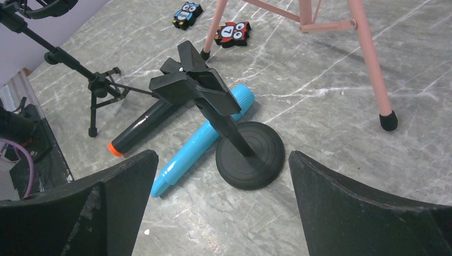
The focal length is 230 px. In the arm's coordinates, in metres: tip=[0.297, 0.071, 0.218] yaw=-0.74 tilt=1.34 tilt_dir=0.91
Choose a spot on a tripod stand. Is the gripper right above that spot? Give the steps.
Tripod stand: pixel (102, 86)
Where the gripper would land: (273, 202)
Error right in the picture ≈ -0.308 m
Error up in the picture ≈ 0.224 m
Picture right, in the arm's axes = (cos(yaw), sin(yaw)) = (cos(-0.74), sin(-0.74)) = (0.738, -0.674)
Picture up, in the arm's axes = (-sin(yaw), cos(yaw)) = (0.674, 0.738)
Move = error right · picture right + error up · picture up = -0.308 · (0.738, -0.674) + 0.224 · (0.674, 0.738) = (-0.076, 0.373) m
New position = tip + move = (0.297, 0.071) + (-0.076, 0.373) = (0.221, 0.444) m
Length of the move = √((-0.076)² + 0.373²) = 0.381 m
Lined up (within 0.02 m)? 0.381 ≥ 0.02, so no
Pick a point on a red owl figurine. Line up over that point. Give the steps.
Red owl figurine: pixel (233, 33)
Where the gripper would land: (273, 202)
Error right in the picture ≈ -0.051 m
Error up in the picture ≈ 0.330 m
Picture right, in the arm's axes = (cos(yaw), sin(yaw)) = (cos(-0.74), sin(-0.74)) = (0.738, -0.674)
Picture up, in the arm's axes = (-sin(yaw), cos(yaw)) = (0.674, 0.738)
Move = error right · picture right + error up · picture up = -0.051 · (0.738, -0.674) + 0.330 · (0.674, 0.738) = (0.185, 0.278) m
New position = tip + move = (0.297, 0.071) + (0.185, 0.278) = (0.482, 0.349) m
Length of the move = √(0.185² + 0.278²) = 0.334 m
Lined up to begin with (within 0.02 m)? 0.334 ≥ 0.02, so no
